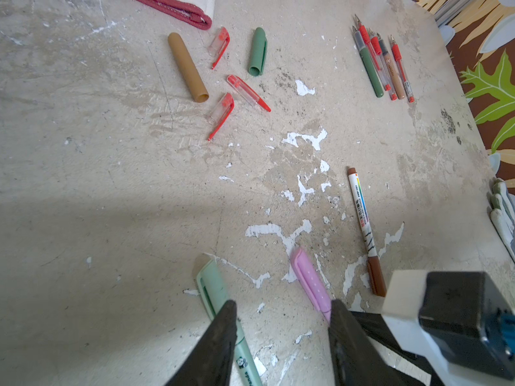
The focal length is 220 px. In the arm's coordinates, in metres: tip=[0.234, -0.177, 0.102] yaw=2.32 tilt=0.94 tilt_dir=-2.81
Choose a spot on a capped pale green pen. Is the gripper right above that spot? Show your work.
Capped pale green pen: pixel (214, 291)
Spot straight below the gripper: (227, 297)
Offset right in the image ≈ -0.013 m
Offset up in the image ≈ 0.005 m
Image right, in the arm's axes = (cos(yaw), sin(yaw)) = (cos(2.32), sin(2.32)) = (-0.681, 0.732)
Image up, in the arm's axes = (-sin(yaw), cos(yaw)) = (-0.732, -0.681)
Move = offset right × image right + offset up × image up = -0.013 × (-0.681, 0.732) + 0.005 × (-0.732, -0.681) = (0.005, -0.013) m
New position = tip + move = (0.234, -0.177) + (0.005, -0.013) = (0.239, -0.190) m
Distance to move = √(0.005² + (-0.013)²) = 0.014 m
Lined up (within 0.02 m)? 0.014 < 0.02, so yes
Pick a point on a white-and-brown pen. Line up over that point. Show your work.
White-and-brown pen: pixel (362, 214)
Spot straight below the gripper: (227, 297)
Offset right in the image ≈ 0.149 m
Offset up in the image ≈ 0.078 m
Image right, in the arm's axes = (cos(yaw), sin(yaw)) = (cos(2.32), sin(2.32)) = (-0.681, 0.732)
Image up, in the arm's axes = (-sin(yaw), cos(yaw)) = (-0.732, -0.681)
Move = offset right × image right + offset up × image up = 0.149 × (-0.681, 0.732) + 0.078 × (-0.732, -0.681) = (-0.159, 0.056) m
New position = tip + move = (0.234, -0.177) + (-0.159, 0.056) = (0.075, -0.121) m
Distance to move = √((-0.159)² + 0.056²) = 0.169 m
Lined up already (within 0.02 m)? 0.169 ≥ 0.02, so no
